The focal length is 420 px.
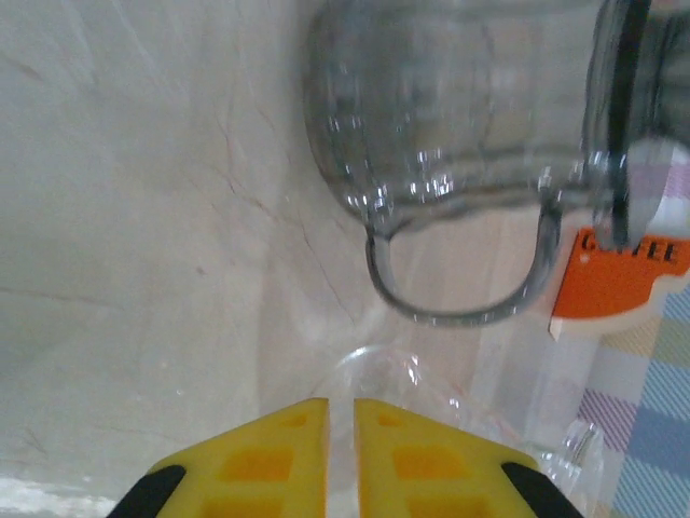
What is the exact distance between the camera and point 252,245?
0.15 m

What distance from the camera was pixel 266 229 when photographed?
15.1 centimetres

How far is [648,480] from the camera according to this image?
0.67 meters

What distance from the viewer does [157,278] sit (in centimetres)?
12.4

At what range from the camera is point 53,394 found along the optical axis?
0.357 feet

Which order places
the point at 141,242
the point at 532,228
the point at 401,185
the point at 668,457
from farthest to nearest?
1. the point at 668,457
2. the point at 532,228
3. the point at 401,185
4. the point at 141,242

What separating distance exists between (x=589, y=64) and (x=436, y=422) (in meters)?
0.08

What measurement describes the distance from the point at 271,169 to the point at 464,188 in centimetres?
6.5

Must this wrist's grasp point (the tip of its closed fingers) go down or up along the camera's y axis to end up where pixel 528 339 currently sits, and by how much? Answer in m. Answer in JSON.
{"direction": "down", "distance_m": 0.043}

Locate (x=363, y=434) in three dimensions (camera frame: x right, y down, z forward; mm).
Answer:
(4, 30, 73)

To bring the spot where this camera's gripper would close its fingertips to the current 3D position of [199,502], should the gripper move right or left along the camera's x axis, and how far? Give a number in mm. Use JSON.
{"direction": "left", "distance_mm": 19}

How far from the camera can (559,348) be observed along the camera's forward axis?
20.60 inches

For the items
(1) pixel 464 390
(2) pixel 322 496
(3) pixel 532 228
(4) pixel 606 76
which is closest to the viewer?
(2) pixel 322 496

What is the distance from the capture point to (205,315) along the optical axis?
0.14 meters

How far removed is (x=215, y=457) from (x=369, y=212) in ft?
0.35

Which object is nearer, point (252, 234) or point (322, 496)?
point (322, 496)

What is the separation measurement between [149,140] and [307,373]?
0.367ft

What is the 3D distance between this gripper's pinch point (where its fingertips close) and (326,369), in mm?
99

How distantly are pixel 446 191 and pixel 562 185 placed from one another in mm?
36

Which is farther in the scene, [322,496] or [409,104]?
[409,104]

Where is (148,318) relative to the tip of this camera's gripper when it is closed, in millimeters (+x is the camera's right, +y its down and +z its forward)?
(-57, -18, 32)

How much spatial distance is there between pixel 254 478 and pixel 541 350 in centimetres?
46.8

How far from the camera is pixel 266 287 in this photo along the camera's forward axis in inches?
6.15

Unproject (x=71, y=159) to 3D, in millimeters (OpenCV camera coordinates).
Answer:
(-65, -25, 103)

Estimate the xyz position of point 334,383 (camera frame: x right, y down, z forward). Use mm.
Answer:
(-2, 57, 197)

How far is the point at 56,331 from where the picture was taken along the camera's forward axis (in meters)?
0.11
